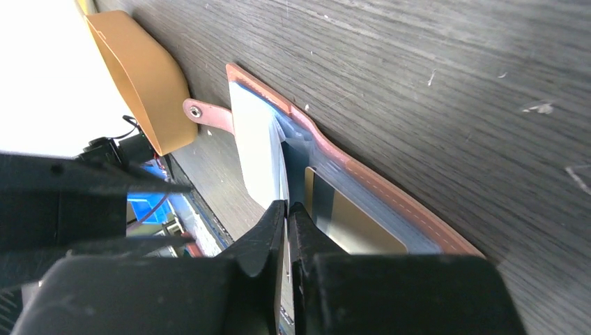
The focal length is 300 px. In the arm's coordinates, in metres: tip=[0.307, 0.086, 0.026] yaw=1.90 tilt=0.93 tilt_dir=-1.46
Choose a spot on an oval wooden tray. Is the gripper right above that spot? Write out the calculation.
Oval wooden tray: at (143, 77)
Going straight down, the gripper lands at: (309, 194)
Offset right in the picture ≈ -0.178 m
Offset up in the picture ≈ 0.011 m
Picture right, in the arm's axes = (cos(yaw), sin(yaw)) = (cos(1.90), sin(1.90)) = (-0.323, 0.946)
Picture up, in the arm's axes = (-sin(yaw), cos(yaw)) = (-0.946, -0.323)
Move = offset right * picture right + offset up * picture up = -0.178 * (-0.323, 0.946) + 0.011 * (-0.946, -0.323) = (0.047, -0.172) m
Goal = tip + move = (0.307, 0.086) + (0.047, -0.172) = (0.354, -0.086) m
Length of the move = sqrt(0.047^2 + (-0.172)^2) = 0.178 m
Lined up (within 0.02 m)? 0.178 >= 0.02, so no
